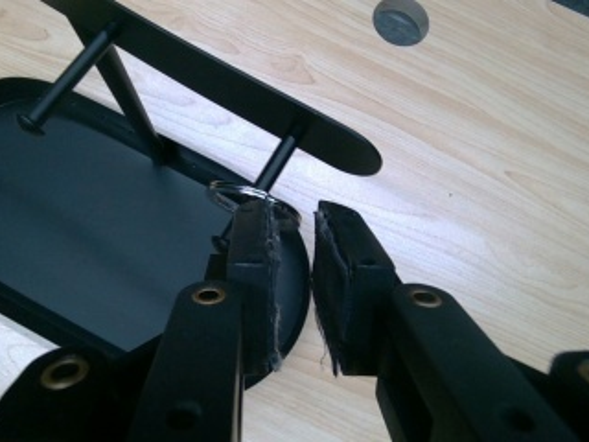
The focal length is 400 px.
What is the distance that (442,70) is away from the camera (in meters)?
0.350

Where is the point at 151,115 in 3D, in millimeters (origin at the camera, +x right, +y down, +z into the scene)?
(-114, -84, 309)

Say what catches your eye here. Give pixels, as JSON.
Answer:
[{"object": "black hanger stand", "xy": [240, 94]}, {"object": "metal key ring", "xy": [240, 194]}]

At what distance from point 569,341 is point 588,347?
0.048 ft

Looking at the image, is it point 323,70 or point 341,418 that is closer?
point 341,418

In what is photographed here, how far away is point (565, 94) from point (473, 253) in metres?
0.167

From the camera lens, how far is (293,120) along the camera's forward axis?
11.2cm

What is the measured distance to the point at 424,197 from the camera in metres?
0.325

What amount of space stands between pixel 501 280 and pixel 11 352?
0.363 meters

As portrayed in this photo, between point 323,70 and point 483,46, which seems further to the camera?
point 483,46

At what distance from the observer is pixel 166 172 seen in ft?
0.975

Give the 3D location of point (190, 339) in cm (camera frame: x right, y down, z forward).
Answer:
(-1.6, 1.8, 6.1)

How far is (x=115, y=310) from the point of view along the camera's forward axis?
274mm

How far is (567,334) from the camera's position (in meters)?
0.320

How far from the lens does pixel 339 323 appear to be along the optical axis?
3.31 inches

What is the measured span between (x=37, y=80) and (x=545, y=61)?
0.420 meters

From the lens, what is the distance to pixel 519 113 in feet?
1.153
